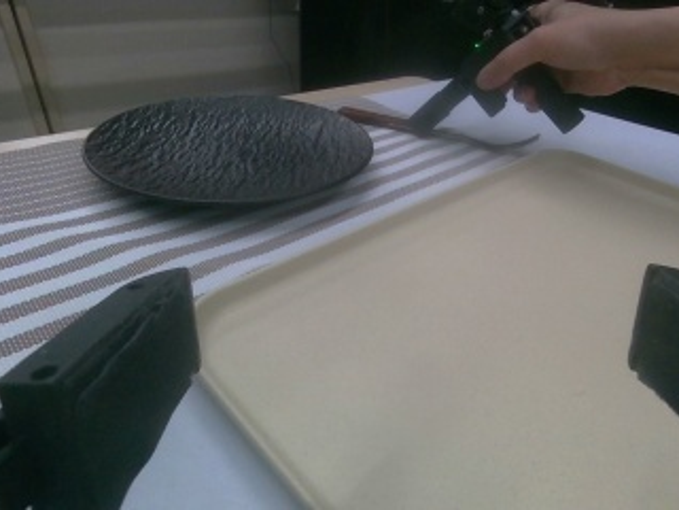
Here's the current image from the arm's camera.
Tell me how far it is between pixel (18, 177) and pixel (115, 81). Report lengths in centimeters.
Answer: The straight-line distance between pixel (18, 177) and pixel (115, 81) is 125.7 centimeters.
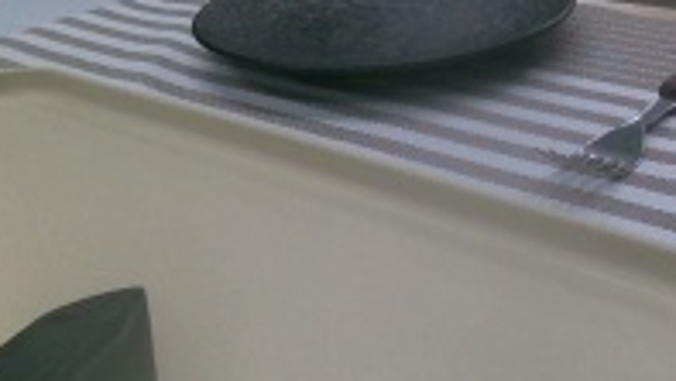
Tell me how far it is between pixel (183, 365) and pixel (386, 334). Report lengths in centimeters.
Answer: The straight-line distance between pixel (183, 365) and pixel (386, 334) is 5.6 centimeters.
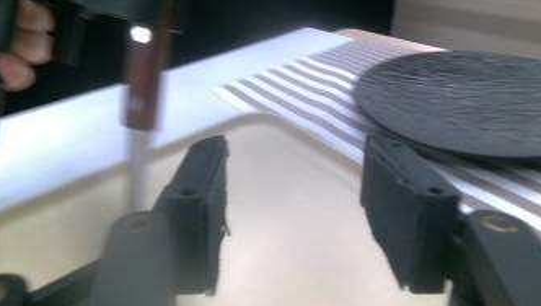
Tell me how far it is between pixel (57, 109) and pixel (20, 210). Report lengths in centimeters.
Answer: The straight-line distance between pixel (57, 109) and pixel (20, 210) is 20.4 centimeters.
